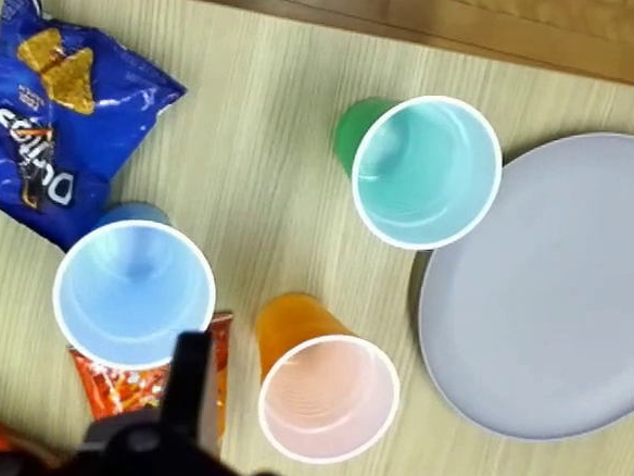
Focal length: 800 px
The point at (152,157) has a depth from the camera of 55.5 centimeters.
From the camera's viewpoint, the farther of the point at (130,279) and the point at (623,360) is the point at (623,360).
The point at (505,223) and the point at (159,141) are 27.1 centimeters apart.
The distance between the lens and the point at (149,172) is 55.8 centimeters.
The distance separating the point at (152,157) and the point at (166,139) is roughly 1.6 centimeters.
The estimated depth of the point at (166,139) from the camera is 55.4 centimeters.
